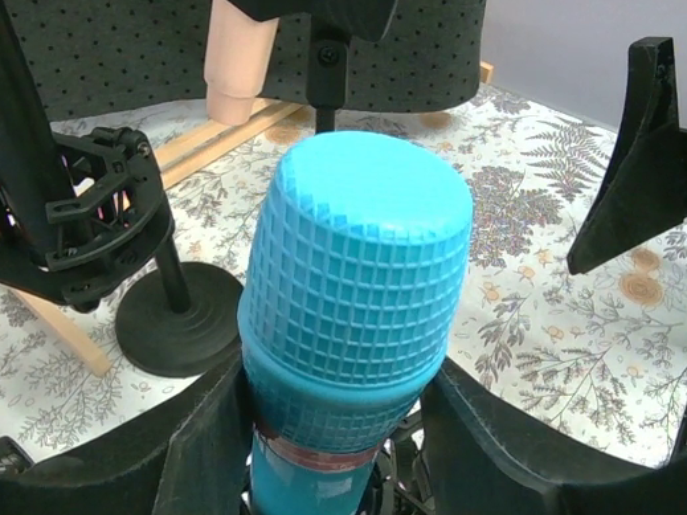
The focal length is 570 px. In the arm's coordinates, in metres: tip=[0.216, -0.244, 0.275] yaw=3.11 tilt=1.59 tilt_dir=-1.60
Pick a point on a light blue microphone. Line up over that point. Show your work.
Light blue microphone: pixel (367, 212)
Where the gripper would land: (339, 355)
Gap right in the image ≈ 0.002 m
Gap up in the image ≈ -0.020 m, after correcting for the viewing angle (in raw pixels, the point is above the landing spot)
Image right, in the arm's axes = (cos(yaw), sin(yaw)) = (cos(3.11), sin(3.11)) = (-1.000, 0.032)
Image up, in the arm's axes = (-sin(yaw), cos(yaw)) = (-0.032, -1.000)
Move = gap right × image right + gap up × image up = 0.002 × (-1.000, 0.032) + (-0.020) × (-0.032, -1.000) = (-0.001, 0.020) m
Target = tip + move = (0.216, -0.244) + (-0.001, 0.020) = (0.215, -0.224) m
Distance to move = √((-0.001)² + 0.020²) = 0.02002 m
Lined up before the move (within 0.02 m)? 0.02002 ≥ 0.02, so no
